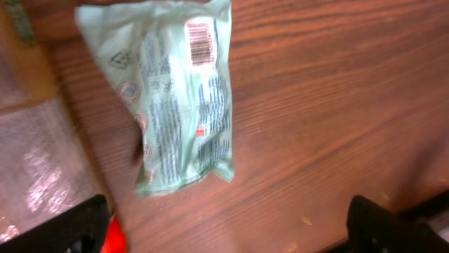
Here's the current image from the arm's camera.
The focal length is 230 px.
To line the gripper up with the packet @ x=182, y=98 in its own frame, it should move 2.6 cm to the left and 2.6 cm up.
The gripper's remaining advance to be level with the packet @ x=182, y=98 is 6.4 cm.
